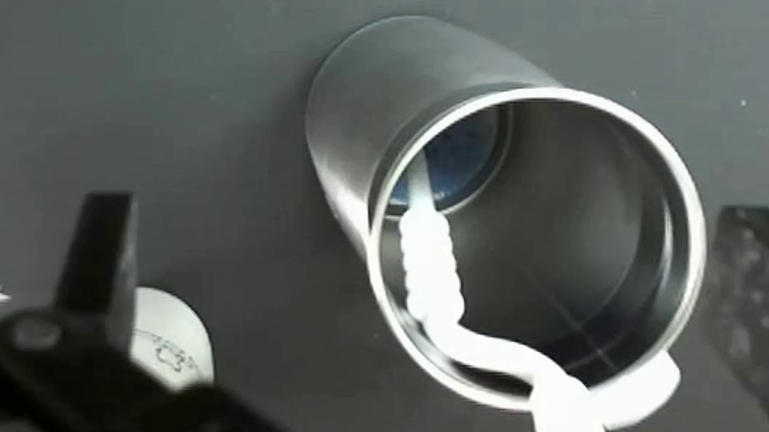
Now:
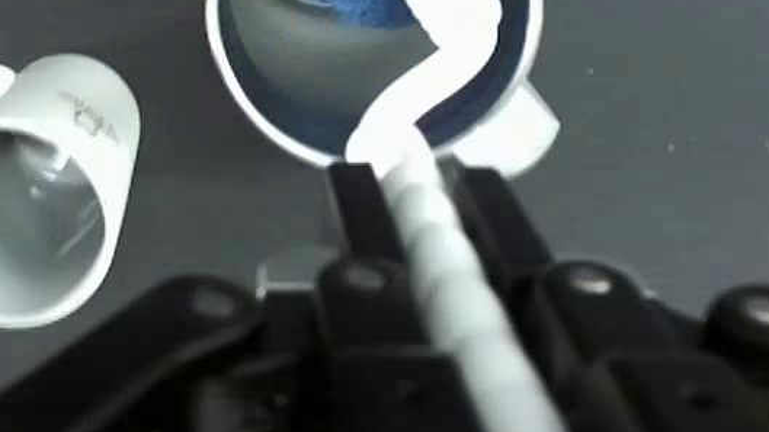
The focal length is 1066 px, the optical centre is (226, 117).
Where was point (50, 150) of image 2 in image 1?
hidden
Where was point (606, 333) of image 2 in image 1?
on the gripper
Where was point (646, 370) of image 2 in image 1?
on the gripper
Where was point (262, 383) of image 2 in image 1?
on the gripper
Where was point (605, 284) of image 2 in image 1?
on the gripper
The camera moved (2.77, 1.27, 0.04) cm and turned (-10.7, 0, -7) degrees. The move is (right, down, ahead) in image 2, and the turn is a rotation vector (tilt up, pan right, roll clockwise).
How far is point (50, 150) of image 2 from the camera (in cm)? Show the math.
In image 1: hidden, so can't triangulate
Depth by eye ~ 51.4 cm
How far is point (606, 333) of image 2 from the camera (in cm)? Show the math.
In image 1: it moves with the camera, so can't triangulate
Depth by eye ~ 11.7 cm
